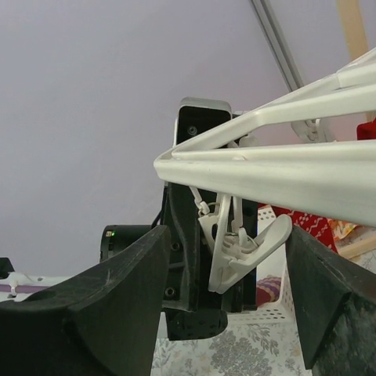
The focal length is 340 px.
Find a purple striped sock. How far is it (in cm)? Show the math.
Pixel: (270, 286)
Edges: (268, 276), (268, 302)
Span in pixels = 302 - 276 = 26 px
Real span ~ 4.9 cm
Distance from the camera = focal length * real span / span in pixels = 340 * 4.9 / 26 = 64.1 cm
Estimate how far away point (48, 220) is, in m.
0.715
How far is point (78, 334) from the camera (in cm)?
6.1
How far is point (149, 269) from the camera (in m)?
0.112
